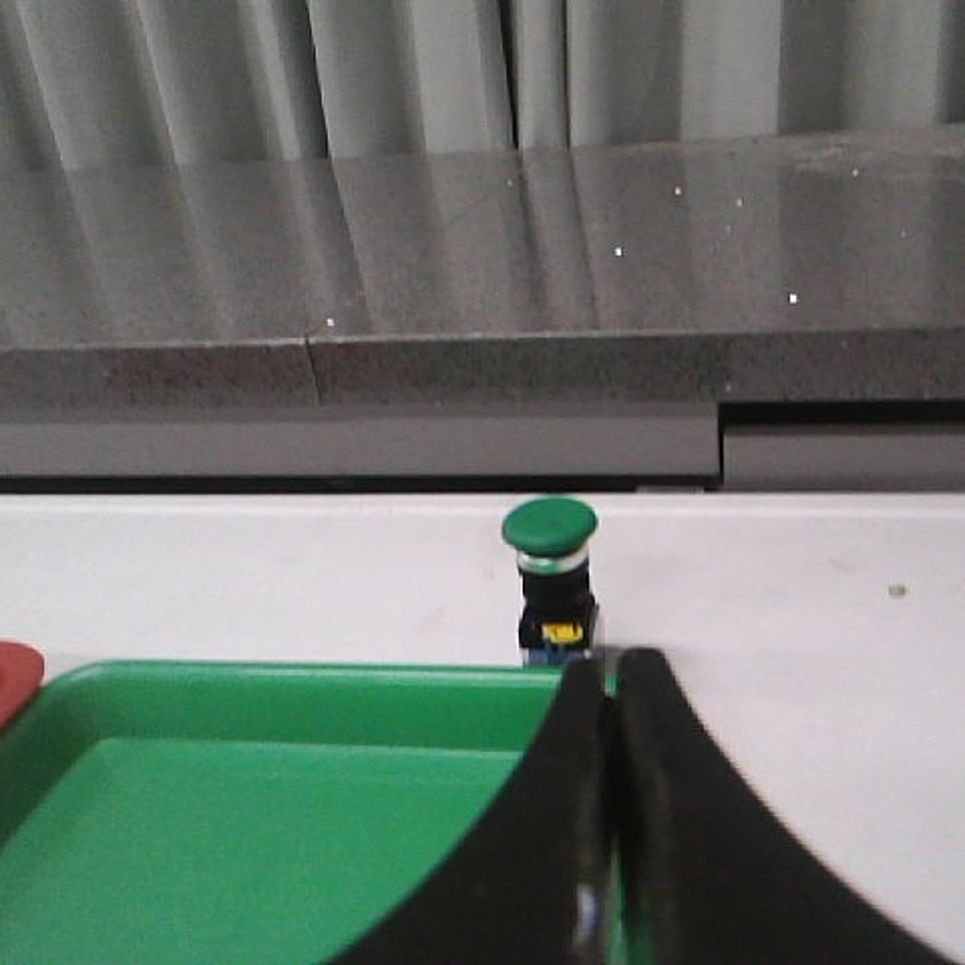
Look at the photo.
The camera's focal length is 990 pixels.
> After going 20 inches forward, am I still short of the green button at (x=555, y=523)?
no
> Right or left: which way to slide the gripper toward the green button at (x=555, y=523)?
left
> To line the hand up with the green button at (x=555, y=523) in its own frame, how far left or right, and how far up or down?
left by 1.0 inches, then down by 3.5 inches
